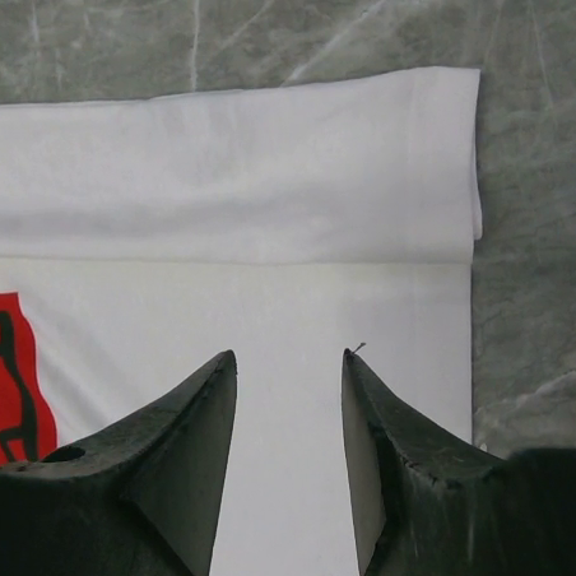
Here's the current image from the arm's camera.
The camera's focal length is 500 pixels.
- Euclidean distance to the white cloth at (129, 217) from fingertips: 13 centimeters
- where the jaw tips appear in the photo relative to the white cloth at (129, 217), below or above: below
